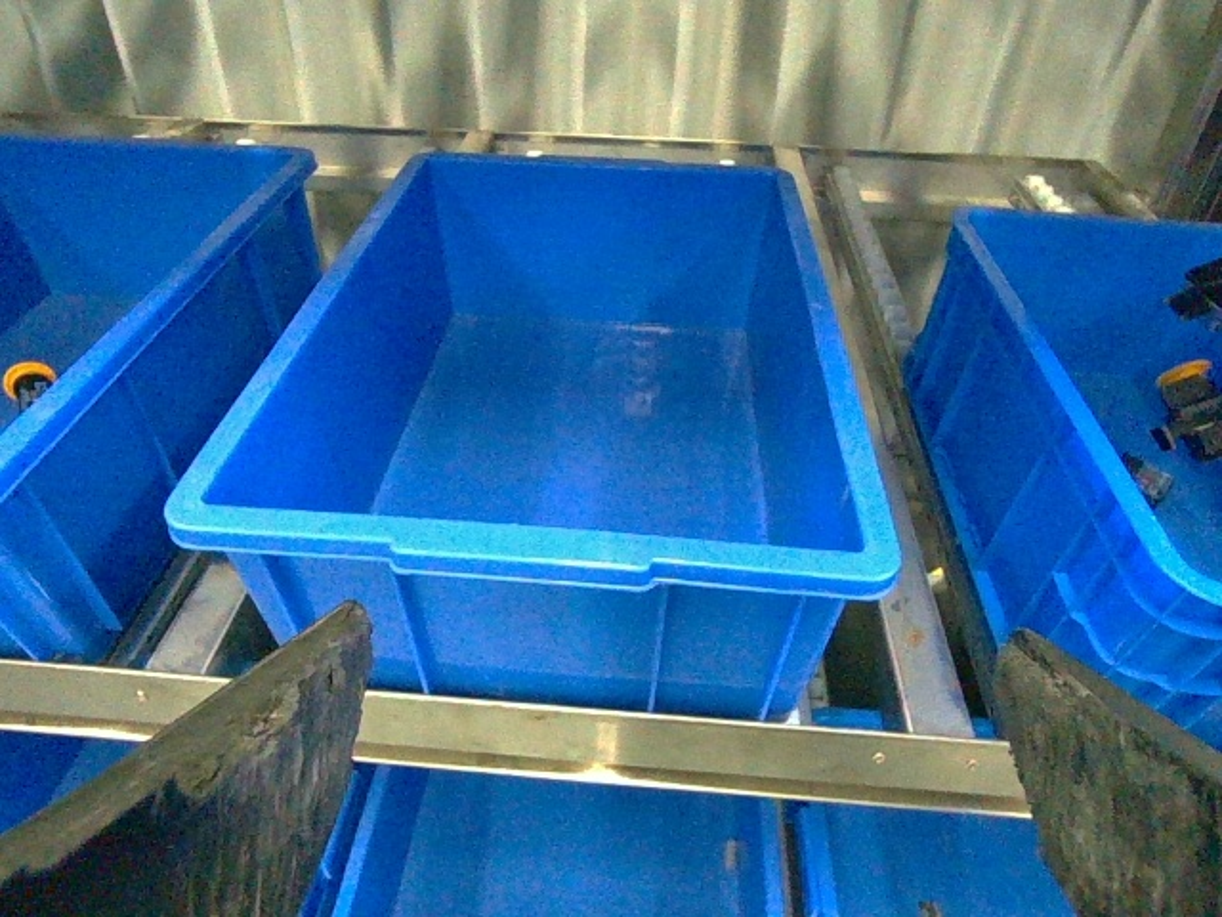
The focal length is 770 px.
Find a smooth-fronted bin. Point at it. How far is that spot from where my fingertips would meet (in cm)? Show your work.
Where the fingertips would meet: at (677, 630), depth ≈ 10.2 cm
Smooth-fronted bin: at (554, 428), depth ≈ 67.6 cm
Forward = object depth − fingertip depth = 67.6 − 10.2 = 57.4 cm
Right of the fingertips ≈ -5.8 cm
Down from the fingertips ≈ -5.7 cm
Straight-line distance = √(forward² + right² + down²) = √(57.4² + (-5.8)² + (-5.7)²) = 58.0 cm
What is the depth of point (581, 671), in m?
0.431
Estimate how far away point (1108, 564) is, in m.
0.394
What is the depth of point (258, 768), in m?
0.074
